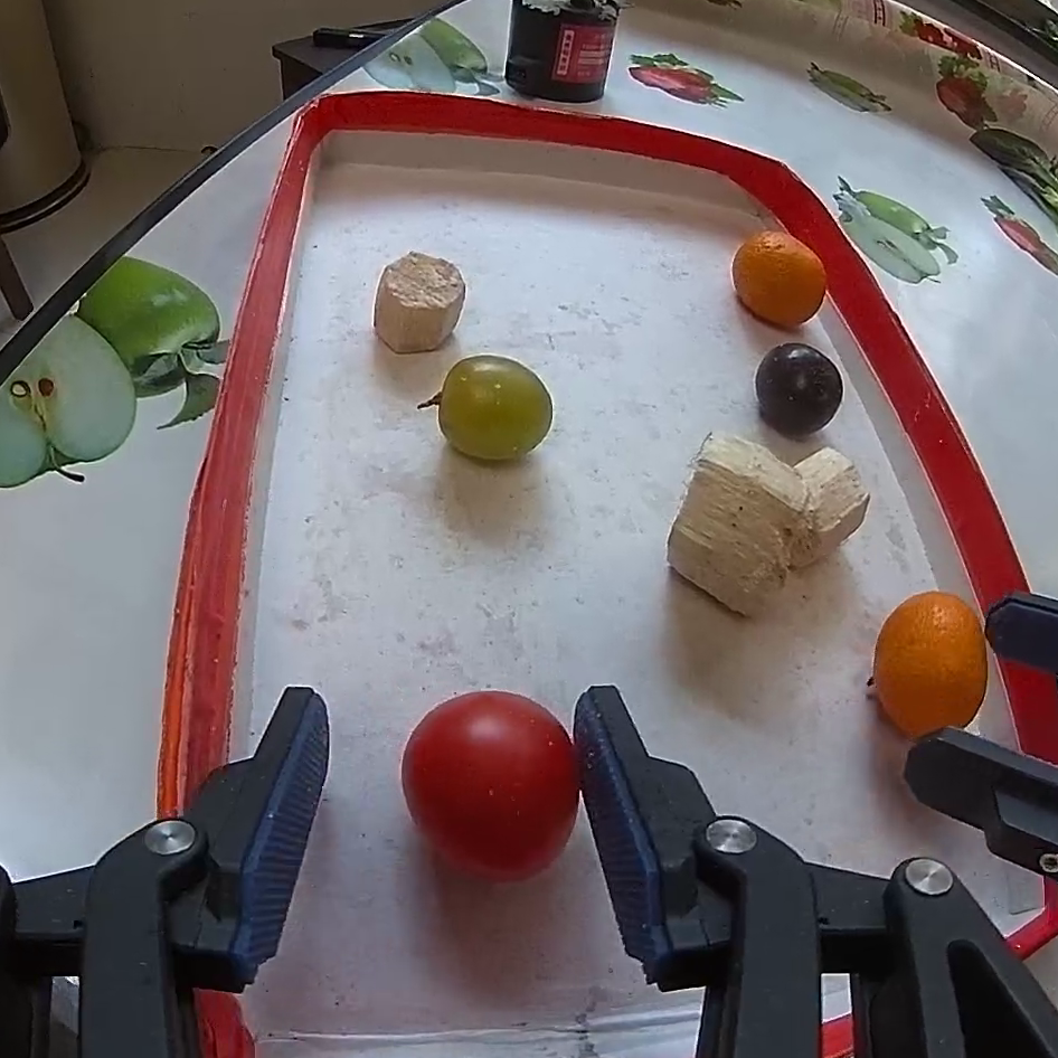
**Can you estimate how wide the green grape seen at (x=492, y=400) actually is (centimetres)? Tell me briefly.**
About 2.8 centimeters, judging by the image.

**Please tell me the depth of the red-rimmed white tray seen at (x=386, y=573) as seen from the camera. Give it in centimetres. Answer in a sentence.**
It's roughly 15.5 centimeters from the lens.

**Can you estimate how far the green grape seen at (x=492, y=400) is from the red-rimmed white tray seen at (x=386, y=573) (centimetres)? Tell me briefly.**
4.7 centimeters

